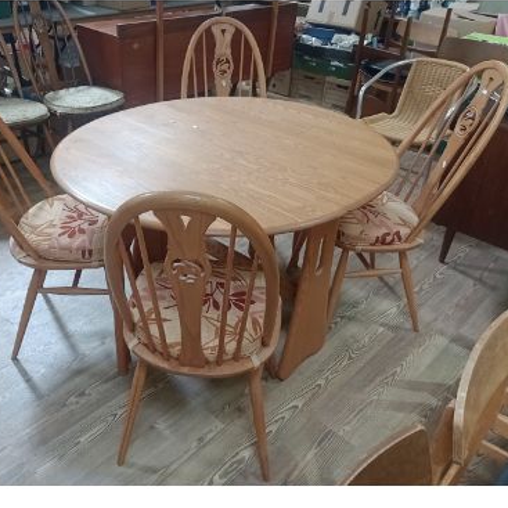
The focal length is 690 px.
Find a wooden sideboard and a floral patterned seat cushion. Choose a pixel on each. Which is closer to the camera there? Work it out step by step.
Wooden sideboard: at (139, 46), depth ≈ 333.8 cm
Floral patterned seat cushion: at (205, 312), depth ≈ 184.3 cm
Depths: 184.3 < 333.8
Closer: floral patterned seat cushion
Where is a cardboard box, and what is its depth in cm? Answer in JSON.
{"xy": [346, 14], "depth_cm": 440.5}
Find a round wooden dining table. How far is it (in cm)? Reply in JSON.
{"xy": [240, 172], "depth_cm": 195.6}
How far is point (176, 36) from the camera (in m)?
3.445
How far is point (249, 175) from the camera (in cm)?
194.2
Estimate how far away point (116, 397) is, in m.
2.136
